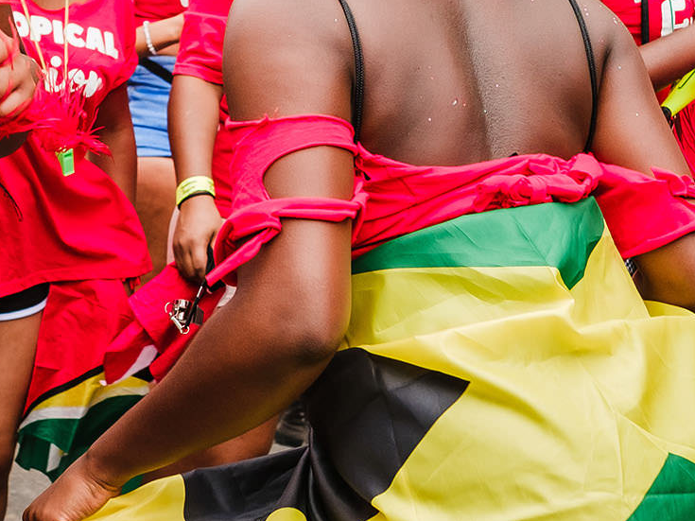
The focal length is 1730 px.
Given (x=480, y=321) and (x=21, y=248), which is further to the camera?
(x=21, y=248)

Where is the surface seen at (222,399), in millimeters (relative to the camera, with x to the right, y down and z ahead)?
(-145, 161, 2010)

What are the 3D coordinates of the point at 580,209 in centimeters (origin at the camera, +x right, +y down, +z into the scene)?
(27, -6, 208)

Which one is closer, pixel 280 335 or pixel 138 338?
pixel 280 335

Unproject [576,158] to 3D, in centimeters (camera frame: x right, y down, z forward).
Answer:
(28, -13, 216)

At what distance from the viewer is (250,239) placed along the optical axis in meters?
1.97

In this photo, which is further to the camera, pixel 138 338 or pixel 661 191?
pixel 138 338

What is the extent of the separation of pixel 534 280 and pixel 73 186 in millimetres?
2351

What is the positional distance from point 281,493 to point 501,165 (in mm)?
492

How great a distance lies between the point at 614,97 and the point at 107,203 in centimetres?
222

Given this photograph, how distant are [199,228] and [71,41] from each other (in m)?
1.03

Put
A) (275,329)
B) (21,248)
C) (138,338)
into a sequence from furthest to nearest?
(21,248) → (138,338) → (275,329)

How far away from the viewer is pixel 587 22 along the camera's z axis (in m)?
2.25

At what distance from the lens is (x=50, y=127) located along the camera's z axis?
2.13 m

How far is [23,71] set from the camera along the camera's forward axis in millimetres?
1948

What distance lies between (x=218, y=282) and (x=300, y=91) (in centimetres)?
25

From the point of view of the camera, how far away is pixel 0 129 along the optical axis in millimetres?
1955

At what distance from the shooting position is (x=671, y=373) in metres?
2.06

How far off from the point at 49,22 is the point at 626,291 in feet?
8.14

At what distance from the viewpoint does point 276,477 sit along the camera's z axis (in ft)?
7.24

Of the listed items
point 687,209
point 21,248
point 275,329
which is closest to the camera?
point 275,329

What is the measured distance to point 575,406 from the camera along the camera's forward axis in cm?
194

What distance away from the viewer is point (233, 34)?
2.08 m
